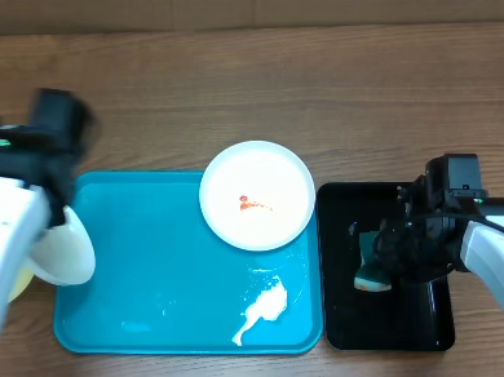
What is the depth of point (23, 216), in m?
0.485
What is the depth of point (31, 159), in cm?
50.8
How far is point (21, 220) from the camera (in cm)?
48.3
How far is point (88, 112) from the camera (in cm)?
63.2
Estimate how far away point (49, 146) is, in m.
0.515
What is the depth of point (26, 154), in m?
0.511
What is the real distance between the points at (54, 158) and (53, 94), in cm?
10.5
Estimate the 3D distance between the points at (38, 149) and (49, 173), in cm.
2.4
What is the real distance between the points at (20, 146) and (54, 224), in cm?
19.4
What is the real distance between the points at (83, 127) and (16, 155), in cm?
12.7
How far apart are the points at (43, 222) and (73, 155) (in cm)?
11.4
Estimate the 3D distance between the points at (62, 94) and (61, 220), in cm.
16.7
